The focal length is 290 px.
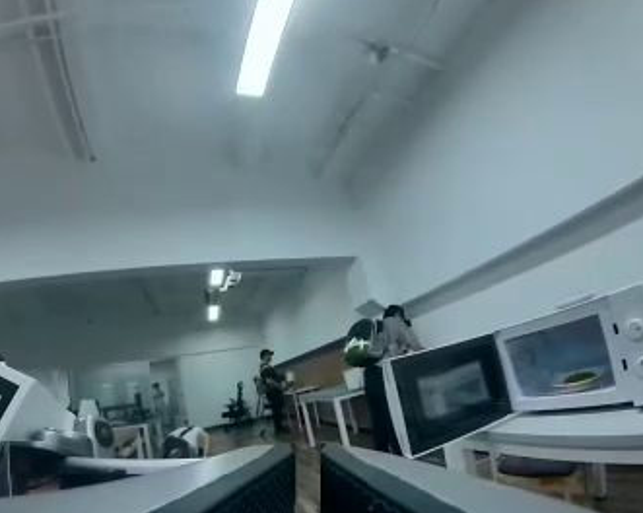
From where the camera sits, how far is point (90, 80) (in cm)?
181.2

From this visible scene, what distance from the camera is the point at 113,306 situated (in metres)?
4.293

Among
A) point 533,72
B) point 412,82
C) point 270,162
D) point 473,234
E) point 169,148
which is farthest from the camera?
point 270,162

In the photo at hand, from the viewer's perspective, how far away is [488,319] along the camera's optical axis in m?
2.031

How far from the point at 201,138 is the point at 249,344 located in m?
3.508

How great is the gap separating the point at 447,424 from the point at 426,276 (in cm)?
201.6

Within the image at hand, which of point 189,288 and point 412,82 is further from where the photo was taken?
point 189,288

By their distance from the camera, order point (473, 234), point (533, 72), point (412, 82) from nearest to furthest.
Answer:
point (533, 72), point (473, 234), point (412, 82)

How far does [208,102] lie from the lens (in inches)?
93.14

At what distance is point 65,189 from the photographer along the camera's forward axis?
2.272 meters

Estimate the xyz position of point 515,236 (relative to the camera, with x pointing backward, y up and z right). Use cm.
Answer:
(-175.6, 16.5, 126.3)

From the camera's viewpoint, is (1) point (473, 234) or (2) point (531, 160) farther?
(1) point (473, 234)

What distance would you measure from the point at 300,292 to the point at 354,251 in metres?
1.840

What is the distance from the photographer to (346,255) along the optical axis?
3.129 m

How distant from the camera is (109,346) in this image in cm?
400.0

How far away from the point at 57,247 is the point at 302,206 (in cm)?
240.0

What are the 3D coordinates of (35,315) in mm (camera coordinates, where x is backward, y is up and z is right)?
(-3657, -811, -4801)

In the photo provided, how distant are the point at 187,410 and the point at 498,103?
5.356m

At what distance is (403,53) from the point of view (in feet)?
6.723

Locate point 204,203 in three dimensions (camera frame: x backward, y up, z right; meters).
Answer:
(-2.754, 0.540, -1.121)

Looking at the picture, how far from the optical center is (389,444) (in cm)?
199.7

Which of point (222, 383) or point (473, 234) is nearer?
point (473, 234)

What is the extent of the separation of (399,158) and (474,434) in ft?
8.363
